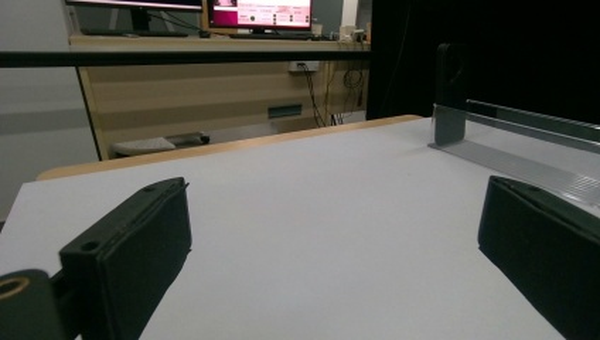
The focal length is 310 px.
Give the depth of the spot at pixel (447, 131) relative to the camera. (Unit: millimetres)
493 millimetres
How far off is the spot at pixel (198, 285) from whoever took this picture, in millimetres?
228 millimetres
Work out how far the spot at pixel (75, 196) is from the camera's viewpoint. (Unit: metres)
0.339 metres
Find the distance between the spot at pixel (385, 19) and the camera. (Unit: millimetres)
1453 millimetres
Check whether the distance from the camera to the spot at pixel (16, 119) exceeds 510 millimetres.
Yes
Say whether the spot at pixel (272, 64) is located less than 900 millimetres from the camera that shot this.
No
